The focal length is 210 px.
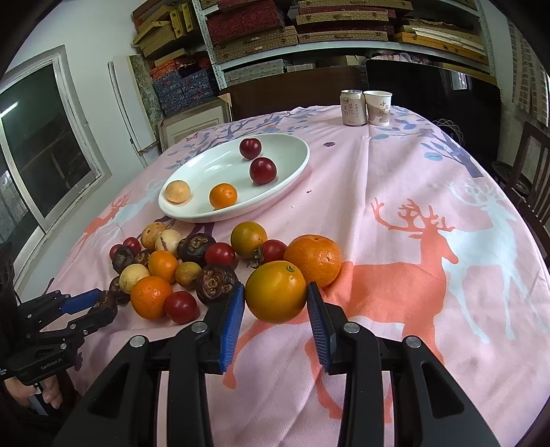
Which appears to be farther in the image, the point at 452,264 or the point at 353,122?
the point at 353,122

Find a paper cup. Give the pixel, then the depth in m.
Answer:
[378,107], 0.391 m

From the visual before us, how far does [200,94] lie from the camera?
1.236m

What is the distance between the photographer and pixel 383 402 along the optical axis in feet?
0.132

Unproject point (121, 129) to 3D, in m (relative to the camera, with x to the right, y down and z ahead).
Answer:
(-1.107, -0.746, 1.068)

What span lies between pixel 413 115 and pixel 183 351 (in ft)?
2.258

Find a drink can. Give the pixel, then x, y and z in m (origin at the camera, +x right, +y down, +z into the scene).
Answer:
[352, 106], at (0.181, -0.305, 0.416)

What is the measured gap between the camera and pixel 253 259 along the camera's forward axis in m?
0.189

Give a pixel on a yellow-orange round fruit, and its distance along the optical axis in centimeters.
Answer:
(276, 292), 11.1 centimeters

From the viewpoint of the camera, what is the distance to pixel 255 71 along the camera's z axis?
1.054m

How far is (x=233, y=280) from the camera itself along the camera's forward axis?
0.581 ft

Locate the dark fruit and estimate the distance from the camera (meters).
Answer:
(105, 302), 0.157 meters

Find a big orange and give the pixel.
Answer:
(313, 255)

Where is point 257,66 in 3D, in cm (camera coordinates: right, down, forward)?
(-12.0, -106.4, 102.5)

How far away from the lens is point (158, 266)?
7.79 inches

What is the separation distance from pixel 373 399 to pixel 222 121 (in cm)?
146.4

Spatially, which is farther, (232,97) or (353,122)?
(232,97)

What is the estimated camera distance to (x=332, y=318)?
86 millimetres

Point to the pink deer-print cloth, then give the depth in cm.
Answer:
(429, 275), 14.7 cm

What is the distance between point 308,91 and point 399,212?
116.4cm

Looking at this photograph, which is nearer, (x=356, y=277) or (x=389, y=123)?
(x=356, y=277)

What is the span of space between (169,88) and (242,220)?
167.4cm

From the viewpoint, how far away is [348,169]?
29.8cm
